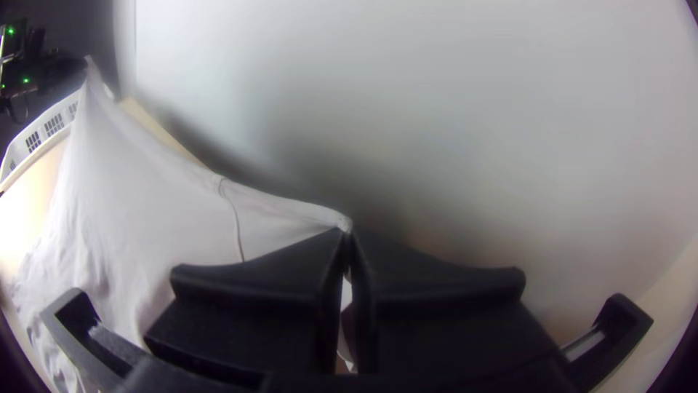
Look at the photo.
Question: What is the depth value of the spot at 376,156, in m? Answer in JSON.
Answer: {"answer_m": 0.367}

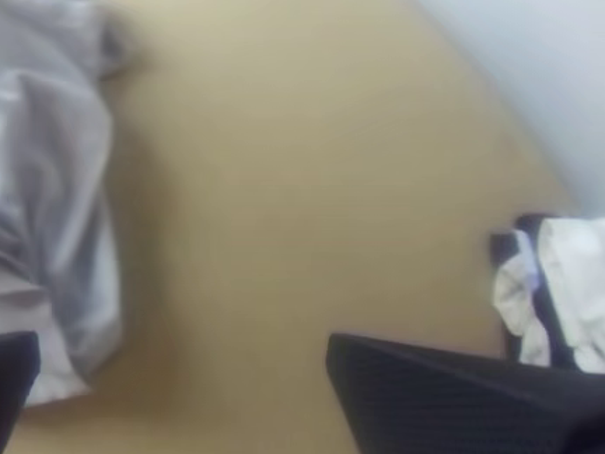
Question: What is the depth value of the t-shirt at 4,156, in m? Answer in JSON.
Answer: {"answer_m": 0.236}

